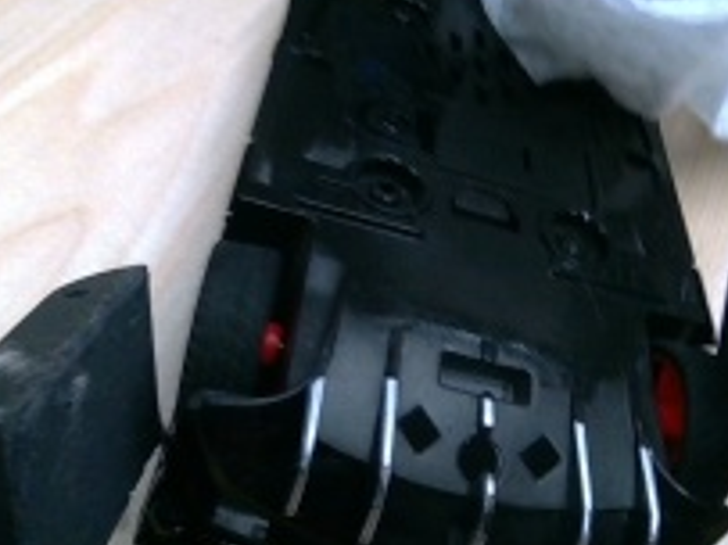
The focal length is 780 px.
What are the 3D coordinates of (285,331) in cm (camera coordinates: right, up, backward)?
(-0.8, -0.6, -8.2)

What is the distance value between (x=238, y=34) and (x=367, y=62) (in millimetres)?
77

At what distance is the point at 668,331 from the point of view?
0.296 ft

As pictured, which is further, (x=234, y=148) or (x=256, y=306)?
(x=234, y=148)

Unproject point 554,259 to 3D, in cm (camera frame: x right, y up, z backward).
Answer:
(2.2, 0.2, -9.1)

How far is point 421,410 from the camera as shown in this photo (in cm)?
7.6

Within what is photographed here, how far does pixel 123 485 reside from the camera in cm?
8.2

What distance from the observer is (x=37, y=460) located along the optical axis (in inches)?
2.56

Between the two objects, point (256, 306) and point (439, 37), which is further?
point (439, 37)

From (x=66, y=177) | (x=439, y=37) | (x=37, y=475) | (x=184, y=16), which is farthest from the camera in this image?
(x=184, y=16)

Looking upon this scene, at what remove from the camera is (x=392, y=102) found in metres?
0.102

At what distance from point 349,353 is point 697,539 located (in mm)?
40

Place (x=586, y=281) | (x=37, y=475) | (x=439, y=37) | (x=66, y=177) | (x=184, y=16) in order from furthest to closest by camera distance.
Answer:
(x=184, y=16) → (x=66, y=177) → (x=439, y=37) → (x=586, y=281) → (x=37, y=475)

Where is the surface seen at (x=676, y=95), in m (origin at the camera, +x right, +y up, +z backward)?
(0.042, 0.024, -0.103)

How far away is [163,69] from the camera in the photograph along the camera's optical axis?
165 millimetres

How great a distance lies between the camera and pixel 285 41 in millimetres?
108

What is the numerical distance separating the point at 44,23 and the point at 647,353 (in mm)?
146

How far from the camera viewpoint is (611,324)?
8.7cm

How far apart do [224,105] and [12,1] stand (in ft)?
0.186

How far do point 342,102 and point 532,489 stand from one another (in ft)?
0.176

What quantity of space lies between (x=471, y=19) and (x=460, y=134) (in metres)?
0.030

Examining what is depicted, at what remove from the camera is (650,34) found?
0.105 meters

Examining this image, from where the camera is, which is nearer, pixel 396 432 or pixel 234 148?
pixel 396 432
